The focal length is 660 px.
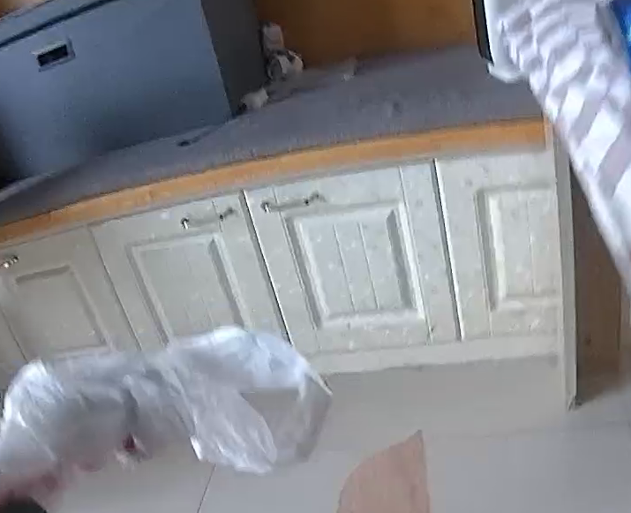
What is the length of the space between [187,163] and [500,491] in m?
0.785

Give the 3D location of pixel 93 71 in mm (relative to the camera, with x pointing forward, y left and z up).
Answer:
(1332, 478, 411)

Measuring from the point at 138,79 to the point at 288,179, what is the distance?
43.9cm

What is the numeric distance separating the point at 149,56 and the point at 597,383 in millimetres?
1104

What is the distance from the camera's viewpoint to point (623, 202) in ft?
0.801

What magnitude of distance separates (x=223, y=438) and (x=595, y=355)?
3.494ft

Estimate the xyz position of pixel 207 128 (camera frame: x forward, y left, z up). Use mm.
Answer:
(1335, 223, 268)

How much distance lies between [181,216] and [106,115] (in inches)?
13.49

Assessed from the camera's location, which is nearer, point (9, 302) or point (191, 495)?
point (191, 495)

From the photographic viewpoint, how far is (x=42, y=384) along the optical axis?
0.217 m

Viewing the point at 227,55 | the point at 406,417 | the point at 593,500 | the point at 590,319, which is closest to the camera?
the point at 593,500

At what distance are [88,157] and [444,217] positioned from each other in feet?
2.655

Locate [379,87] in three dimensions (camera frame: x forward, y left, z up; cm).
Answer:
(129.2, -12.2, 34.2)

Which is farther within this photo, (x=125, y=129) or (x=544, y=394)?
(x=125, y=129)

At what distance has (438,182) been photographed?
111.2cm

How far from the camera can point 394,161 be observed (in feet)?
3.618

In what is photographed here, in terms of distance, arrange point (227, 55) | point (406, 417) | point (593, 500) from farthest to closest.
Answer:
1. point (227, 55)
2. point (406, 417)
3. point (593, 500)

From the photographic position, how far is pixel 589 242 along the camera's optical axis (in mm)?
1006

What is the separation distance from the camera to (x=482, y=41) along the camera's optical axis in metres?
1.185

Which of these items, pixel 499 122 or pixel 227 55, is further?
pixel 227 55

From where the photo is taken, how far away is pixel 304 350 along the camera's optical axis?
1.351m

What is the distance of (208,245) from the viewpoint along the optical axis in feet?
4.135

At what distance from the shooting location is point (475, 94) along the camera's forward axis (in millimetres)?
1142
